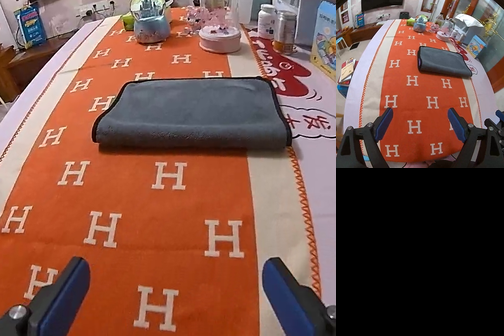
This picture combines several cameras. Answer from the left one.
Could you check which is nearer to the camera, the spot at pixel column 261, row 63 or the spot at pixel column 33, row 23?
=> the spot at pixel column 261, row 63
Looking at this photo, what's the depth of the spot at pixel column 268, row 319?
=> about 21.0 cm
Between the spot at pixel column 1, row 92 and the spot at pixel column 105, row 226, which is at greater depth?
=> the spot at pixel column 1, row 92
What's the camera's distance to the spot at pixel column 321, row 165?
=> about 32.8 cm
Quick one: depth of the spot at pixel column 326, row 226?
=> about 26.7 cm
